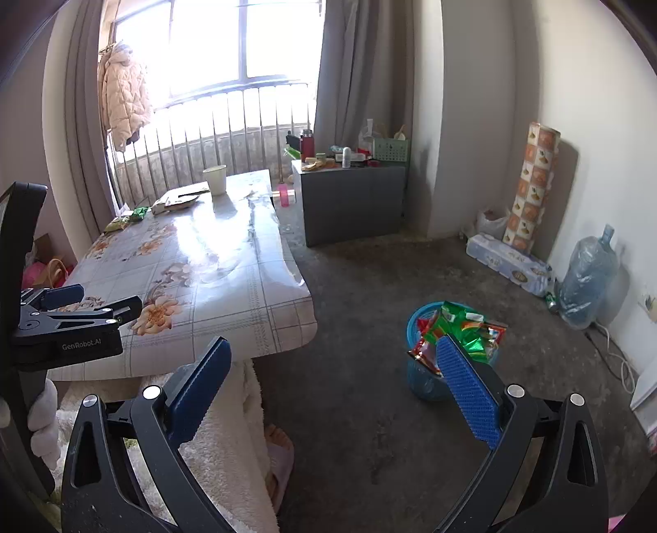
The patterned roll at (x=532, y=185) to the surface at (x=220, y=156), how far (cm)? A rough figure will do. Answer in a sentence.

I get 221 cm.

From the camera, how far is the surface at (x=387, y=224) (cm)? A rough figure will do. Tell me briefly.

About 136 cm from the camera.

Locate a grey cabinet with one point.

(x=353, y=201)

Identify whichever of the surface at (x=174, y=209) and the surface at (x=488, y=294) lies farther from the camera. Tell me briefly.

The surface at (x=488, y=294), I'd say.

